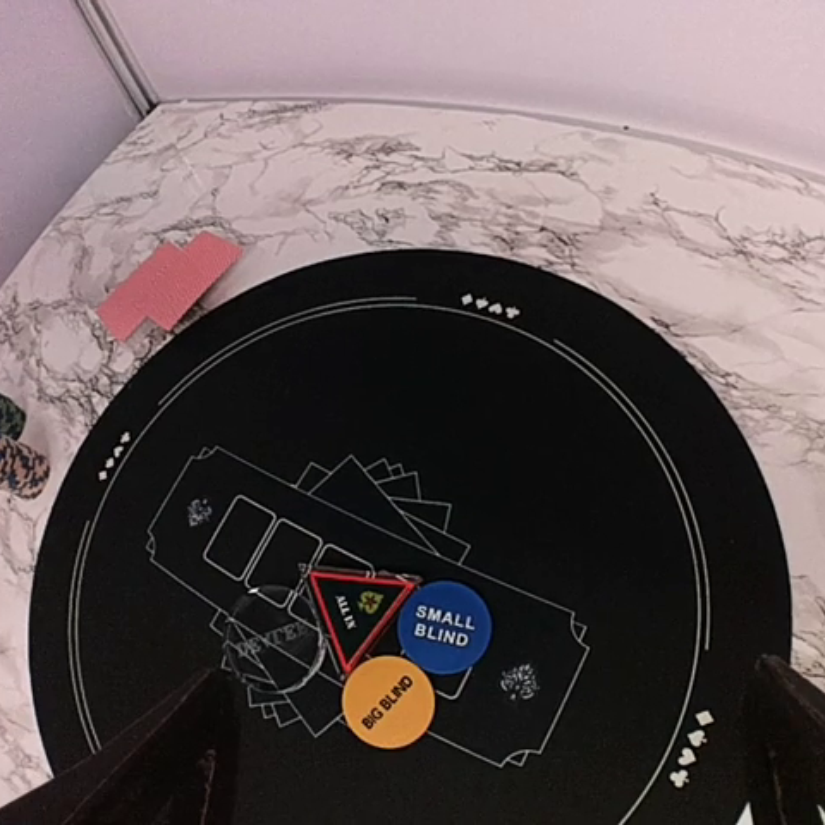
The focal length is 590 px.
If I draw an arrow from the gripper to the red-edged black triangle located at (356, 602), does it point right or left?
left
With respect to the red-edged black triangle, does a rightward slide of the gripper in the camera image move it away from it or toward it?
away from it
